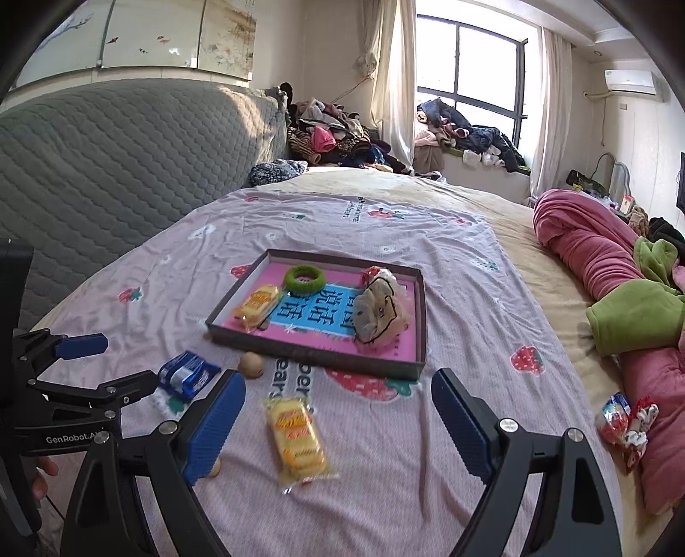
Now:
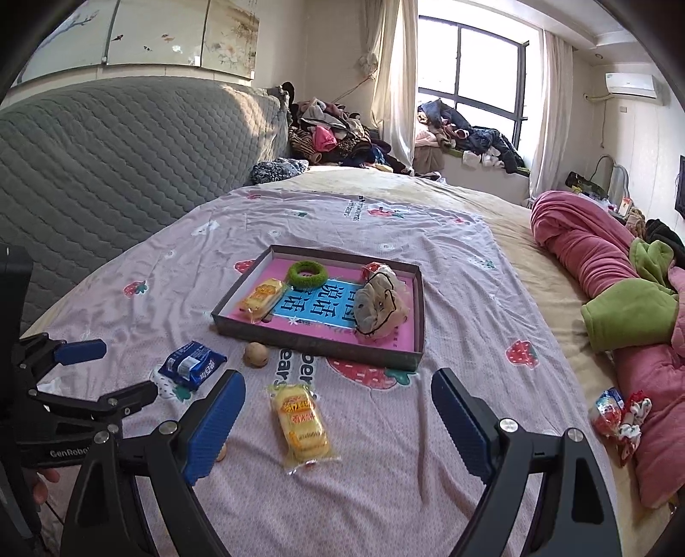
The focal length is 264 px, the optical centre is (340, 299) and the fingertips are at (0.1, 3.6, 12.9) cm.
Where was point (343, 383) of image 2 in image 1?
[341, 395]
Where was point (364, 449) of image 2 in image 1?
[363, 466]
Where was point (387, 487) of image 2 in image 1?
[387, 504]
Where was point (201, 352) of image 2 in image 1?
[194, 363]
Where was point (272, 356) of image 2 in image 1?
[268, 366]
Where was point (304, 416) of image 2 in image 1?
[299, 432]
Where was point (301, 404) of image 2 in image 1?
[296, 419]
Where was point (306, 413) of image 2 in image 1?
[302, 428]
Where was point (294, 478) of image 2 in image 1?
[290, 496]
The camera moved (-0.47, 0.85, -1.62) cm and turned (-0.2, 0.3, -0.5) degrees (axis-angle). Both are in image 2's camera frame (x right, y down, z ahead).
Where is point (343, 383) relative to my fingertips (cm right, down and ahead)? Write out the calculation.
Match in image 1: (341, 395)
Lens distortion: too large to triangulate
Estimated depth ≈ 30.7 cm
Right of the camera ≈ 0.4 cm
Down from the camera ≈ 10.1 cm
From the fingertips = (right, down, depth) - fingertips = (0.4, 10.1, 30.7) - (0.1, 3.6, 12.9) = (0.3, 6.5, 17.8) cm
Between the fingers? no
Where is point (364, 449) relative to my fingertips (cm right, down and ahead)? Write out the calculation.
Match in image 1: (363, 466)
Lens distortion: too large to triangulate
Estimated depth ≈ 22.9 cm
Right of the camera ≈ 2.5 cm
Down from the camera ≈ 14.8 cm
From the fingertips = (right, down, depth) - fingertips = (2.5, 14.8, 22.9) - (0.1, 3.6, 12.9) = (2.4, 11.2, 10.0) cm
Between the fingers? no
